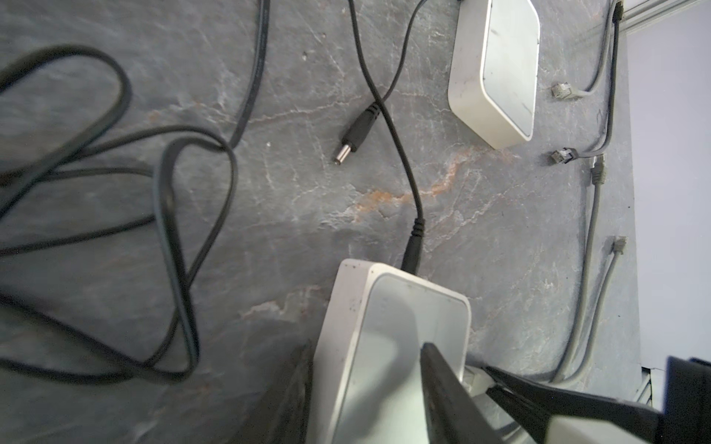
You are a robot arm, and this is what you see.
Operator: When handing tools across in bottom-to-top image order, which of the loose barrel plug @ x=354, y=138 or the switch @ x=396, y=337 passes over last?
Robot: the loose barrel plug
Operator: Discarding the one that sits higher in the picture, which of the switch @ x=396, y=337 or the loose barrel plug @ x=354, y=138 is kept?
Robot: the switch
